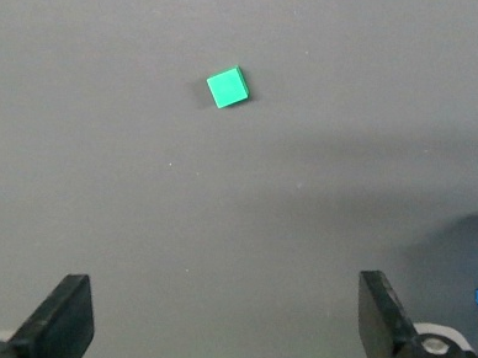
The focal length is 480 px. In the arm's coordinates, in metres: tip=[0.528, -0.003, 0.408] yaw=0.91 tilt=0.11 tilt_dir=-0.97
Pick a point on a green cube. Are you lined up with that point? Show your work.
Green cube: pixel (227, 84)
Where the gripper would land: (260, 112)
Error right in the image: about -0.036 m
Error up in the image: about 0.037 m
Image right, in the arm's axes = (cos(yaw), sin(yaw)) = (cos(0.91), sin(0.91)) = (0.614, 0.790)
Image up, in the arm's axes = (-sin(yaw), cos(yaw)) = (-0.790, 0.614)
Move = error right * image right + error up * image up = -0.036 * (0.614, 0.790) + 0.037 * (-0.790, 0.614) = (-0.051, -0.006) m
Goal = tip + move = (0.528, -0.003) + (-0.051, -0.006) = (0.477, -0.009) m
Distance to move = sqrt((-0.051)^2 + (-0.006)^2) = 0.051 m
Lined up (within 0.02 m)? 0.051 >= 0.02, so no
